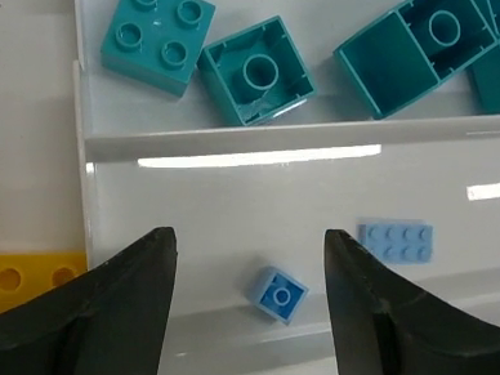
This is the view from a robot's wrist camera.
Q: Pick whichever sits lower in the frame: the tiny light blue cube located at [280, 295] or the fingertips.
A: the tiny light blue cube located at [280, 295]
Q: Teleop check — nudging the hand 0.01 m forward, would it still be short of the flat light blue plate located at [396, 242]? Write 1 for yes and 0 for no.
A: 1
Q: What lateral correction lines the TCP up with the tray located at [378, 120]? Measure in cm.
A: right 4 cm
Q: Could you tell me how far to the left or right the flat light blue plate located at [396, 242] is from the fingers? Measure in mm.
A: right 56 mm
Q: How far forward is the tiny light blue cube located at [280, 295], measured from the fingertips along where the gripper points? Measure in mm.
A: 5 mm
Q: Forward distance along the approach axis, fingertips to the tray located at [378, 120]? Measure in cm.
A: 6 cm
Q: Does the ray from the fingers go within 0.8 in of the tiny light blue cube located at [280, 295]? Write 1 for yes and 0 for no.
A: 0
